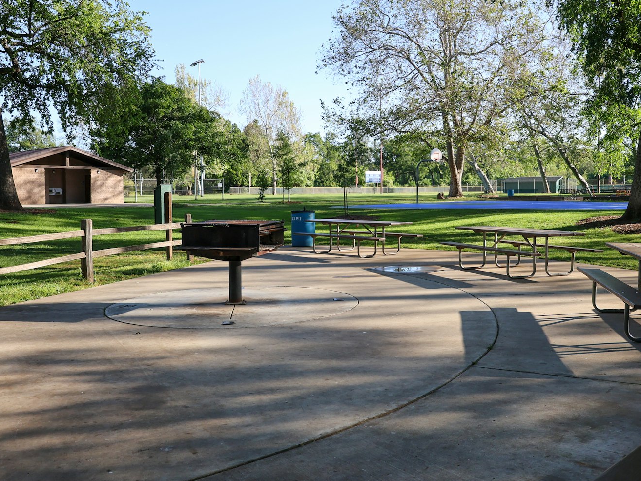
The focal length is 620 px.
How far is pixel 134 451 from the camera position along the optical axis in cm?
369

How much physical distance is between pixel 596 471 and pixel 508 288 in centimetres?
631

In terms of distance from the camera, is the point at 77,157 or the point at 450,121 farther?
the point at 77,157

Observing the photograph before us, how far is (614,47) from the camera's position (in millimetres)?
19306

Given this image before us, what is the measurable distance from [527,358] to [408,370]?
3.67 ft

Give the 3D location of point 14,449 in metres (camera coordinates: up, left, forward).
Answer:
(-1.22, 1.78, 3.80)

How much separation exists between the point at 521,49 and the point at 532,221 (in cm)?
1944

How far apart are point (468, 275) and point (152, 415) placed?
7.55 m

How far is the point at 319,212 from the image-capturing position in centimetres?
3100

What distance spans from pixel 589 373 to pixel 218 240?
4.45 metres

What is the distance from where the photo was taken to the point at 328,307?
25.9 feet

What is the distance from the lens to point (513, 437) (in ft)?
12.0

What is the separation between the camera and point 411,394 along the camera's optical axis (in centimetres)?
454

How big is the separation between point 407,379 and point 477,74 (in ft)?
113

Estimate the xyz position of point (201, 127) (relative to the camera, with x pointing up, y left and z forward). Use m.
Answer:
(8.56, 8.88, 47.31)

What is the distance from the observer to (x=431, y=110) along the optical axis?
3638 cm

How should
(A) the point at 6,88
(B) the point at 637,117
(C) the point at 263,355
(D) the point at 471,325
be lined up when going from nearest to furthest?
(C) the point at 263,355, (D) the point at 471,325, (B) the point at 637,117, (A) the point at 6,88

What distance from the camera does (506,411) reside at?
409 centimetres

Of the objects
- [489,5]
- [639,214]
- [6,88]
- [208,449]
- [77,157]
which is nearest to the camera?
[208,449]

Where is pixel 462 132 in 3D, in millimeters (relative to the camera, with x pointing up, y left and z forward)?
(6615, -8690, 36844)

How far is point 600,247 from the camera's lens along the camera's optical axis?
1369 centimetres

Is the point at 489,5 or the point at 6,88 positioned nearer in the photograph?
the point at 6,88

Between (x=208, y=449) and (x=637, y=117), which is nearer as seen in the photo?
(x=208, y=449)
